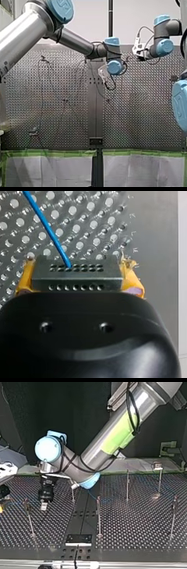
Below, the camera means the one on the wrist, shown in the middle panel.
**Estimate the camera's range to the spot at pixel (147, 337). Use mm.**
~73 millimeters

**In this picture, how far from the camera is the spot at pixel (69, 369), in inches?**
~2.5 inches

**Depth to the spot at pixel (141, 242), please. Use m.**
~0.282 meters

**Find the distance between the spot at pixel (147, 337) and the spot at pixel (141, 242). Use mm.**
~222 millimeters

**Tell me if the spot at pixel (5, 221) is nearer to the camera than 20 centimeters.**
No

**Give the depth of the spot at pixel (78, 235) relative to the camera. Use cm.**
~27.1 centimeters

